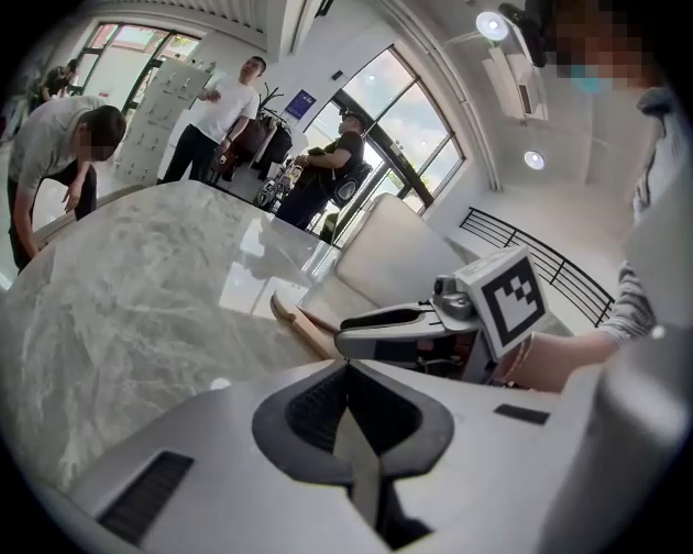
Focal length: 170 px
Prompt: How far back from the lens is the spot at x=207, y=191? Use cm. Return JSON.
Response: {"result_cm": 32.6}

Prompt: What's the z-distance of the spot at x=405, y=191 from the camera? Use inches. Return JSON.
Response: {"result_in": 151.0}

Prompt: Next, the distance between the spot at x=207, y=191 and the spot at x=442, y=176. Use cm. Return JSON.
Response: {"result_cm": 556.2}

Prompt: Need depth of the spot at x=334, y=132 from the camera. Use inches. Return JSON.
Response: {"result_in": 102.7}

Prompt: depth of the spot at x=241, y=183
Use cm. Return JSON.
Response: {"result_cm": 222.6}

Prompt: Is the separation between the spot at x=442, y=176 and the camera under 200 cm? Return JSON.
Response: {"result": false}

